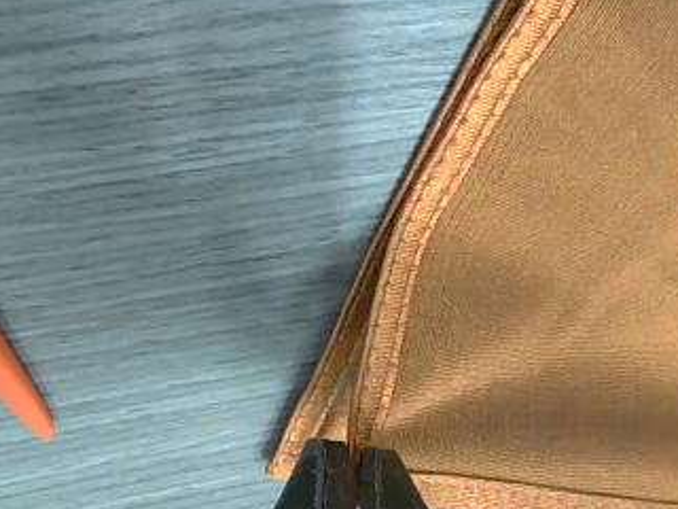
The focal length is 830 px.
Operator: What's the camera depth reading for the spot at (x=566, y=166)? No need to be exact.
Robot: 6 inches.
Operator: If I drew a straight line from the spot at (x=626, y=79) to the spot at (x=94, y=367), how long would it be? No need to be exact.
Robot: 4 inches.
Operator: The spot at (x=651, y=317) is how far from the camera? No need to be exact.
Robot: 7 inches.
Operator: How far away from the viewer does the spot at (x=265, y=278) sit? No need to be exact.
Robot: 6 inches.
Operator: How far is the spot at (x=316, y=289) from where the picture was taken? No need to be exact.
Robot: 6 inches.
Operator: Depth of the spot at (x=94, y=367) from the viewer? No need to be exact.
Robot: 6 inches.
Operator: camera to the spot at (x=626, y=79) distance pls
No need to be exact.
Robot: 6 inches.
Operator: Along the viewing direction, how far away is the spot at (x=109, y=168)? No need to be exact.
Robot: 5 inches.
